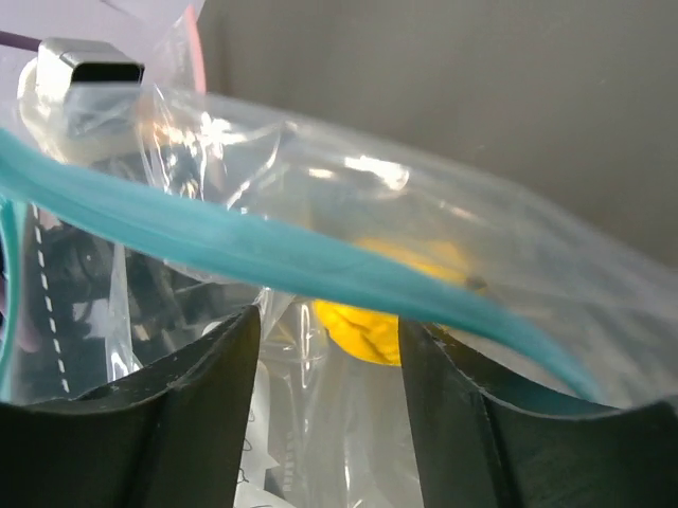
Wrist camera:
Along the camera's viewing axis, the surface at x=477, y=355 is 9.9 cm out.
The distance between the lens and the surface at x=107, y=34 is 53.4 cm.
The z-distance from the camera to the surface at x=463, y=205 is 23.1 cm.
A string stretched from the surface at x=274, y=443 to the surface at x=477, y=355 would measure 22.9 cm.
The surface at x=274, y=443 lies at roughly 28.6 cm from the camera.
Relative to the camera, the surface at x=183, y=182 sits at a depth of 24.0 cm.
